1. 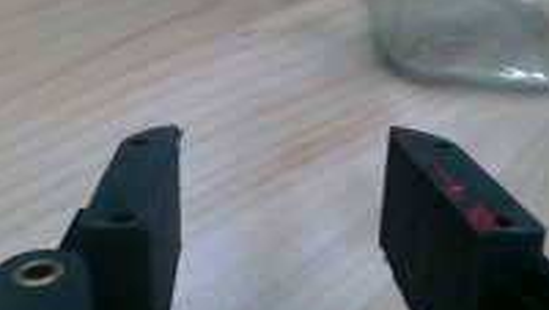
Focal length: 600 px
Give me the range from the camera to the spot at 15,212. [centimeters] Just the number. 14.5
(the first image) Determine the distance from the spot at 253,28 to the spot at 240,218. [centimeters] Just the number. 8.1
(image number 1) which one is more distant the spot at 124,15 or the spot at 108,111 spot at 124,15
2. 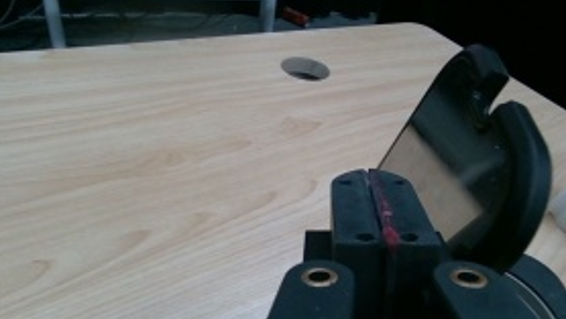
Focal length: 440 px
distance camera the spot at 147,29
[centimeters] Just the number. 167.4
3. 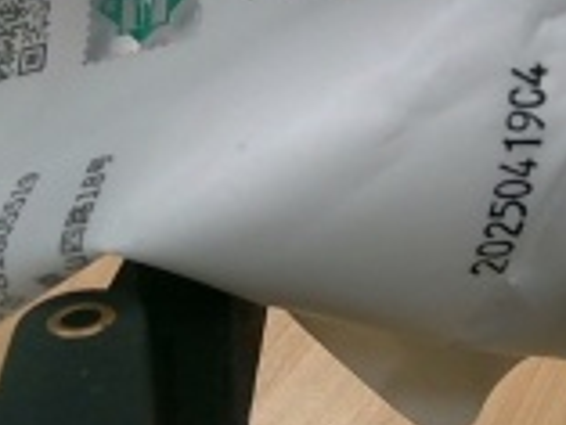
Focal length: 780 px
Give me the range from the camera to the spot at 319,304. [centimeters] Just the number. 7.2
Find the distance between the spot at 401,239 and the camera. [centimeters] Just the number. 6.7
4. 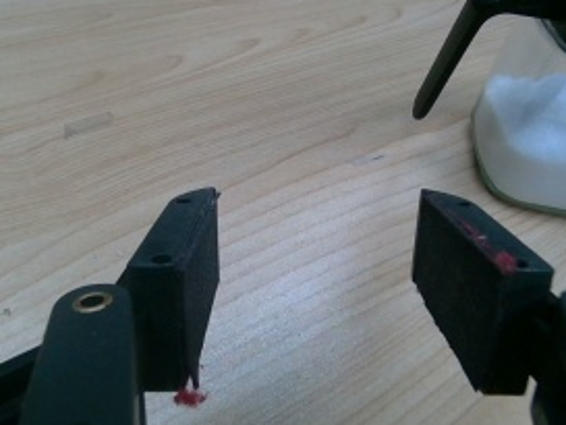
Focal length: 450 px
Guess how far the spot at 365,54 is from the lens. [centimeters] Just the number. 26.5
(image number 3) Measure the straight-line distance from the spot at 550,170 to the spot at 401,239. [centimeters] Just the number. 1.4
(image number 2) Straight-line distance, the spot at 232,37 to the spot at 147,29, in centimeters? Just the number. 131.9
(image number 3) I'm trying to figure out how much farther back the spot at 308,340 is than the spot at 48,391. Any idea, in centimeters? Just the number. 18.8
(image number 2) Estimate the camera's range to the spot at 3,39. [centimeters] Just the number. 154.4
